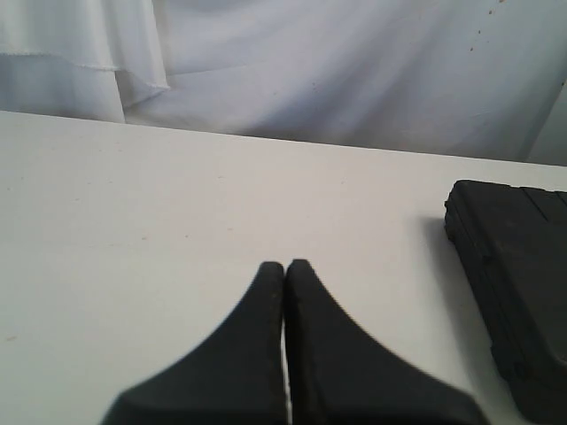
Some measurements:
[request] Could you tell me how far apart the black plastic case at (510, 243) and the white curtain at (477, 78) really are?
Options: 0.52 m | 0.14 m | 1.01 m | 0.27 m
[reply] 0.52 m
